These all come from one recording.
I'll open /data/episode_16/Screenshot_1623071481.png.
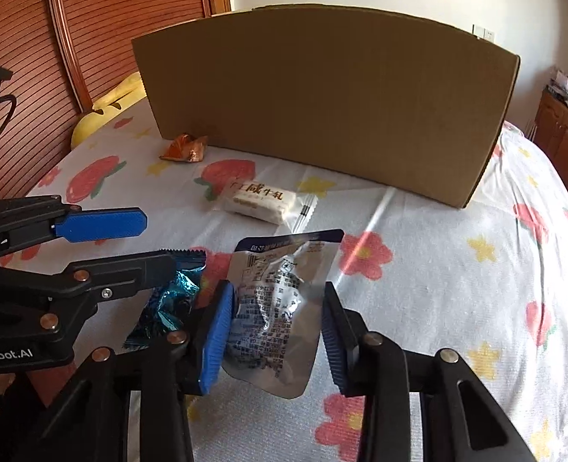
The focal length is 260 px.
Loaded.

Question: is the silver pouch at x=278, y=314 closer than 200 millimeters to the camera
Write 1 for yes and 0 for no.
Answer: 1

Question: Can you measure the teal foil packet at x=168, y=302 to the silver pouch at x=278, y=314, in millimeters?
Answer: Best guess: 56 millimeters.

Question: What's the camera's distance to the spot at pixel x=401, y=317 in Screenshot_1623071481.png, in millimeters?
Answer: I'd say 111 millimeters.

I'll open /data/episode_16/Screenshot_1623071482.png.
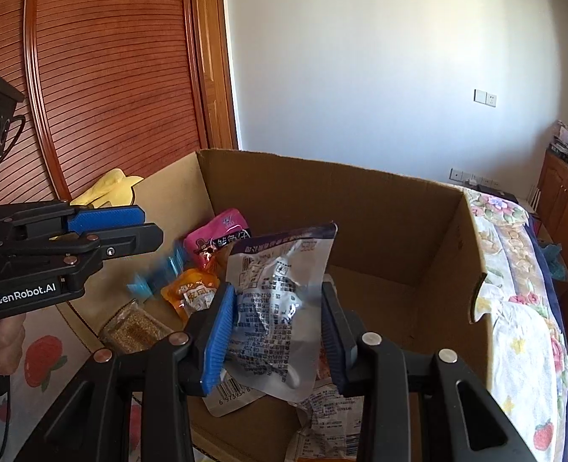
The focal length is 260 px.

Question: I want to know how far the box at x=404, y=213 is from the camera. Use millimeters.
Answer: Maybe 206 millimeters.

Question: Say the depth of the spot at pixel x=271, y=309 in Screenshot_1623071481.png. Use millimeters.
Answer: Maybe 94 millimeters.

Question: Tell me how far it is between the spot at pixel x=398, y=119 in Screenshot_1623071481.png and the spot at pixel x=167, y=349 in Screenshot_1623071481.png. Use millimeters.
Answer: That's roughly 154 millimeters.

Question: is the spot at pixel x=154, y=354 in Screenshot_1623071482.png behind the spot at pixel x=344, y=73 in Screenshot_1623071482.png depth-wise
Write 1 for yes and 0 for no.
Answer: 0

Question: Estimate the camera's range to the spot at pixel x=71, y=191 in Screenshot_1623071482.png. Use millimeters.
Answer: 555 millimeters.

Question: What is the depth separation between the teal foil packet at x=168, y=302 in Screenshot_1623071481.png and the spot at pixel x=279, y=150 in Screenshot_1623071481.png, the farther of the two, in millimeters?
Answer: That's about 77 millimeters.

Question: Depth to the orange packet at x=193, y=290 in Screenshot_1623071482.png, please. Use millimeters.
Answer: It's roughly 234 millimeters from the lens.

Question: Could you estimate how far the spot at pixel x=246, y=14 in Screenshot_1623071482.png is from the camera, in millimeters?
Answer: Roughly 1361 millimeters.

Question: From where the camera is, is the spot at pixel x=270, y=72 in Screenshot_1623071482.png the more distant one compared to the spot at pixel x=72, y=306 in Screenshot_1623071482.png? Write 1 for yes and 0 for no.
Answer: 1

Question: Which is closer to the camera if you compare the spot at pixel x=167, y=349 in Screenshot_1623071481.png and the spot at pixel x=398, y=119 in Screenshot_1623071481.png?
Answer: The nearer one is the spot at pixel x=167, y=349 in Screenshot_1623071481.png.

